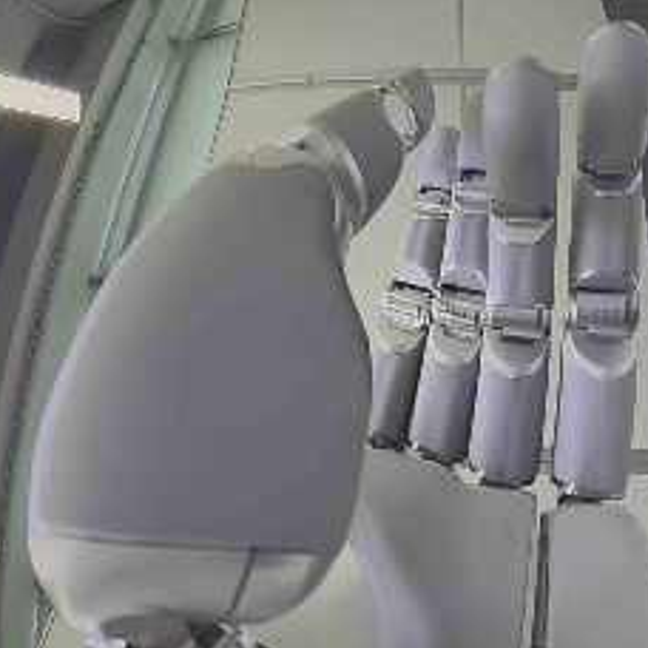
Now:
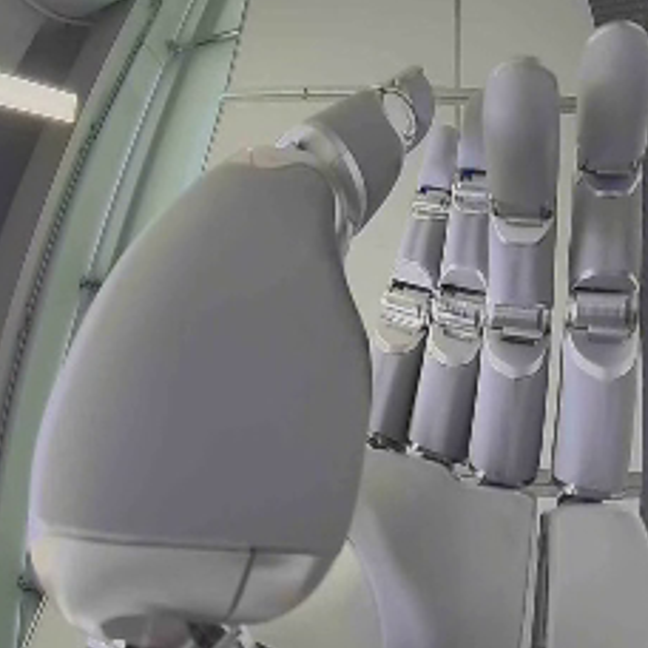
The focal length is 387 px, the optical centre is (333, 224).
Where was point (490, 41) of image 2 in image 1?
[493, 21]
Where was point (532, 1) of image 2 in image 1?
out of view
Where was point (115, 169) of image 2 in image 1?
[120, 166]
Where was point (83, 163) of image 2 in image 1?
[89, 161]
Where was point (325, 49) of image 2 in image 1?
[328, 36]
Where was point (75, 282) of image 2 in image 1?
[83, 281]
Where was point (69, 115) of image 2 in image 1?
[74, 114]
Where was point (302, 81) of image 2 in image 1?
[306, 69]
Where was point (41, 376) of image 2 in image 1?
[52, 376]
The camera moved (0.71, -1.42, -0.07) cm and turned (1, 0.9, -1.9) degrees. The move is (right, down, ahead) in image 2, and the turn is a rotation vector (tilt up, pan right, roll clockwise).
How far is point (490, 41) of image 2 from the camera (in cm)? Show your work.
In image 1: (493, 21)
Lens distortion: too large to triangulate
Depth by eye ≈ 112.6 cm
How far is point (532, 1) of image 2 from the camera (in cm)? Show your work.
In image 1: out of view, so can't triangulate
Depth by eye ≈ 111.8 cm
